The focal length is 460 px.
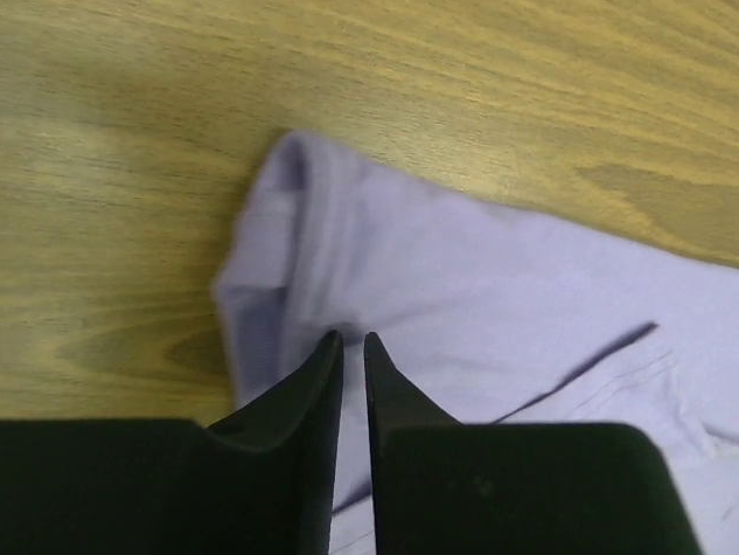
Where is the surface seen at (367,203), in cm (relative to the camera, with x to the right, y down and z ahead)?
(-0.1, -2.3, 14.3)

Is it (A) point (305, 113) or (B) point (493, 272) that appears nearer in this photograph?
(A) point (305, 113)

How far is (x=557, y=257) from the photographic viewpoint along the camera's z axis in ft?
0.584

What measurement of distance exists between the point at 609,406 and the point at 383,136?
0.168 metres

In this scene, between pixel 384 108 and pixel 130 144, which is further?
pixel 384 108

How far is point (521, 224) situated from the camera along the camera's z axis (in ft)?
0.551

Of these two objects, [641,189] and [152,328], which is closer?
[152,328]

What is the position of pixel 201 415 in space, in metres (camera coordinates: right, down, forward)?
(-0.054, 0.044, 0.145)

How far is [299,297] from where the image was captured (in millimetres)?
142

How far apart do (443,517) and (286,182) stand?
0.116 meters

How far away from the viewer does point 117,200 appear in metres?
0.119

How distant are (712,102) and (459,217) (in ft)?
0.426

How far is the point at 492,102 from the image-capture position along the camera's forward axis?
5.99 inches

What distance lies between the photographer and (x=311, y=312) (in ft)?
0.476

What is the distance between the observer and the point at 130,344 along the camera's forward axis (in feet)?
0.428

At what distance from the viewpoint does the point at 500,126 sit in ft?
0.512

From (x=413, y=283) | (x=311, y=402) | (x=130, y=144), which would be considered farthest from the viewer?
(x=413, y=283)

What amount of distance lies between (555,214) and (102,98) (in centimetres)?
15.3

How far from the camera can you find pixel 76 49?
10.8 centimetres

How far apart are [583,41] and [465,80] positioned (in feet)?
0.162

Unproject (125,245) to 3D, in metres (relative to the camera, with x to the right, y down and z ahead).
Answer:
(-0.066, -0.009, 0.123)

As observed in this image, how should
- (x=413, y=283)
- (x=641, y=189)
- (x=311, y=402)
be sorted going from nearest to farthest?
(x=311, y=402)
(x=413, y=283)
(x=641, y=189)

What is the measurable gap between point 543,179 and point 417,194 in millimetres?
53
